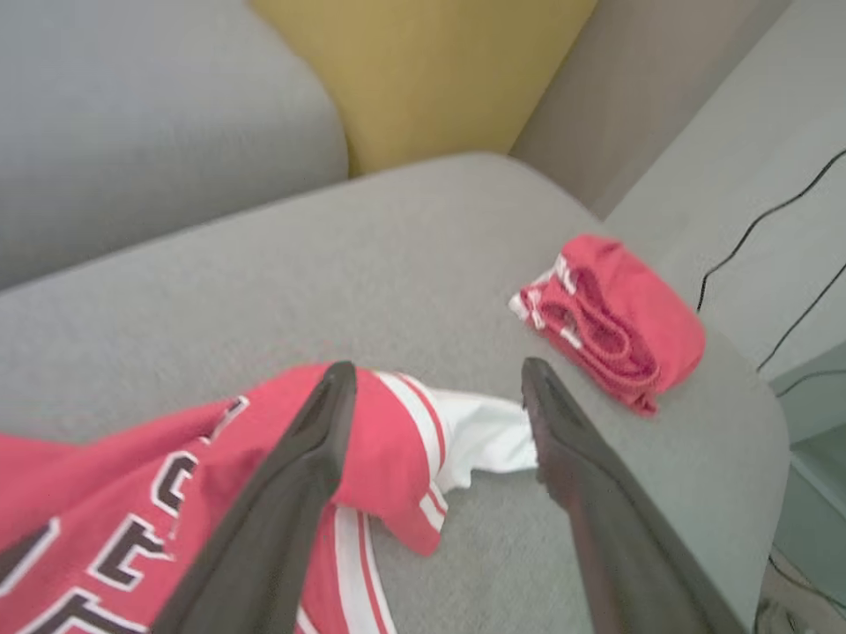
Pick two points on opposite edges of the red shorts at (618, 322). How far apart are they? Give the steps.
Actual span: about 14.2 cm
Opposite edges: (553, 265), (683, 380)
Apparent span = sqrt((683 - 553)^2 + (380 - 265)^2) = 174 px
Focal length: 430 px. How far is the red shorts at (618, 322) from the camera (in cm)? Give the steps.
Distance from the camera = focal length * actual span / apparent span = 430 * 14.2 / 174 = 35.1 cm
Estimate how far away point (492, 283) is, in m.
0.387
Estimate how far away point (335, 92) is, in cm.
57.9
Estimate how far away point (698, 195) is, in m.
0.730
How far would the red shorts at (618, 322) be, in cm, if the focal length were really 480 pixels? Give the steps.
Distance from the camera = focal length * actual span / apparent span = 480 * 14.2 / 174 = 39.2 cm
